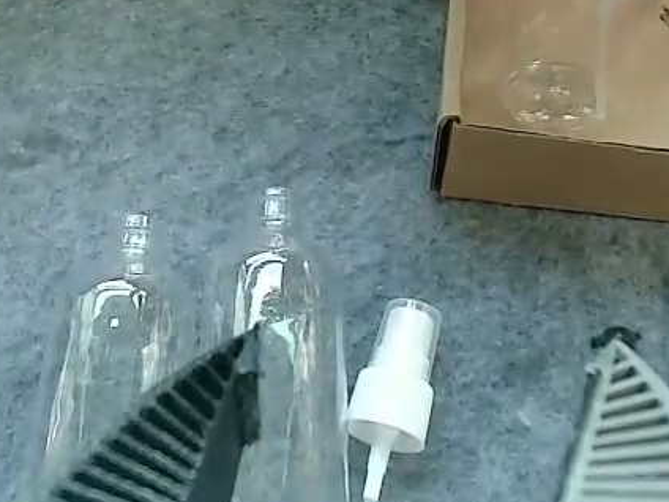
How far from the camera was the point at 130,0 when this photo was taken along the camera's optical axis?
300 millimetres

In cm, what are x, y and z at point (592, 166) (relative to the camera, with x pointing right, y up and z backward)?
(7.6, 2.5, -21.8)

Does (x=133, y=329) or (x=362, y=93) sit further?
(x=362, y=93)

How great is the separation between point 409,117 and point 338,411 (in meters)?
0.113

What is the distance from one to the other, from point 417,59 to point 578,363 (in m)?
0.129

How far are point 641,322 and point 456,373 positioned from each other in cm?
5.8

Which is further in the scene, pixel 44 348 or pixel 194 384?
pixel 44 348

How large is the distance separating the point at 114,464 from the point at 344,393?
12.5 centimetres

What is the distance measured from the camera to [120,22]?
294 millimetres

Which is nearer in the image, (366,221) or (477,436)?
(477,436)

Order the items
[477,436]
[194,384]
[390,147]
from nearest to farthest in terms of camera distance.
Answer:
[194,384]
[477,436]
[390,147]

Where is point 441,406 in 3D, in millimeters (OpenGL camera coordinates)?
(31, -46, -214)

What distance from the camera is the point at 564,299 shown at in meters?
0.229

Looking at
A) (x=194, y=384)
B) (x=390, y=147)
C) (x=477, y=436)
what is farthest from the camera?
(x=390, y=147)

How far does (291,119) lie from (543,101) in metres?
0.092

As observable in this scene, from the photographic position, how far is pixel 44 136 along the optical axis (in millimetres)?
266

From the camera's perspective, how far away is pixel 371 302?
0.754 ft

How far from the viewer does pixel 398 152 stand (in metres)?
0.257

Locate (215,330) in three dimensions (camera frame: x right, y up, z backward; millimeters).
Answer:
(-38, -26, -226)

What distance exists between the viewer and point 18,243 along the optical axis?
0.244 metres

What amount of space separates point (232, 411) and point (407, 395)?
0.087 metres

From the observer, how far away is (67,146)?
26.4 centimetres

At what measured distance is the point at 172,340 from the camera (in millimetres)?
224
